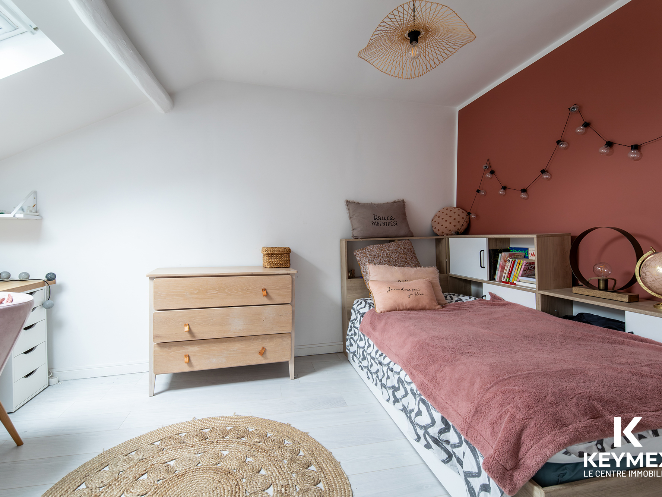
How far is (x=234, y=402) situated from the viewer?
6.64 feet

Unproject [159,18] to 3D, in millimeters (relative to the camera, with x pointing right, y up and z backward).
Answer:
(-936, 1252, -1778)

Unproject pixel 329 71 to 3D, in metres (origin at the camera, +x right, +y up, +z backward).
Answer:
(-0.01, 1.35, -2.52)

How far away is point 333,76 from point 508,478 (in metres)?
2.66

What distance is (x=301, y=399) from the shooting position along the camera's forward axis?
6.81 ft

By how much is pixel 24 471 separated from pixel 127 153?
1.99m

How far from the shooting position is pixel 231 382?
2324 mm

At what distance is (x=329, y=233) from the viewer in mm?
2901

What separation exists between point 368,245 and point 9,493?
251cm

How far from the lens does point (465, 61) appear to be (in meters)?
2.40

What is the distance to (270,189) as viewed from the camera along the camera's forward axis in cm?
275

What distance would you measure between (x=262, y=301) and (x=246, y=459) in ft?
3.23

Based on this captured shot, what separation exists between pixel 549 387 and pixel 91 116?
9.94 ft

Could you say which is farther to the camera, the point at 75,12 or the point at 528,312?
the point at 528,312

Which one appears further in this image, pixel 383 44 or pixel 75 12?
pixel 383 44

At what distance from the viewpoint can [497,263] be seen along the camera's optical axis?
2.60 m

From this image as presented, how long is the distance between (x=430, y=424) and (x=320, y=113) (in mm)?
2478

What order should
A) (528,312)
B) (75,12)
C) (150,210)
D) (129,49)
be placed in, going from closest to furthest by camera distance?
(75,12)
(129,49)
(528,312)
(150,210)

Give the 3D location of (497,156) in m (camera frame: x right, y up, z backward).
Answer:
(1.40, 0.77, -2.80)

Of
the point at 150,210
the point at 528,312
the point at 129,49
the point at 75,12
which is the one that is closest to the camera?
the point at 75,12

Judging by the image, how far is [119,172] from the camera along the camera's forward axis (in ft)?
8.00

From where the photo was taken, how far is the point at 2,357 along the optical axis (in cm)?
136

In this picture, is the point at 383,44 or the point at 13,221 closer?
the point at 383,44
